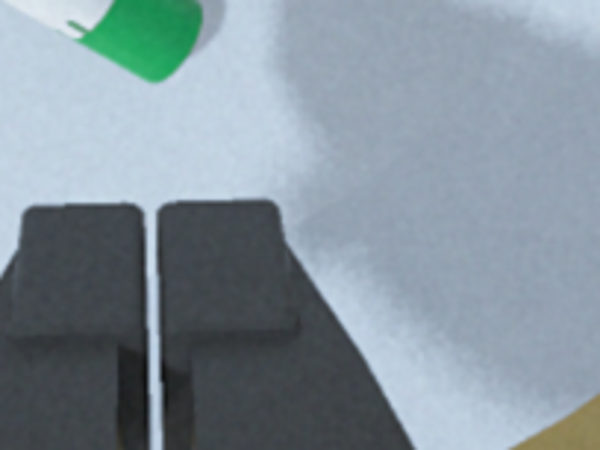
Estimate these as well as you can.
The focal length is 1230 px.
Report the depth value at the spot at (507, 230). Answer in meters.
0.225 meters
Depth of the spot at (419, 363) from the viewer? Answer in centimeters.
23.2 centimeters
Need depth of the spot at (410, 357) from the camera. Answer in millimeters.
232 millimeters
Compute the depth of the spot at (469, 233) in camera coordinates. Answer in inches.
8.8 inches
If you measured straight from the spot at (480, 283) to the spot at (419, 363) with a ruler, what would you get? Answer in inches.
0.7 inches
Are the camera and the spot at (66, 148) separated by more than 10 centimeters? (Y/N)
Y
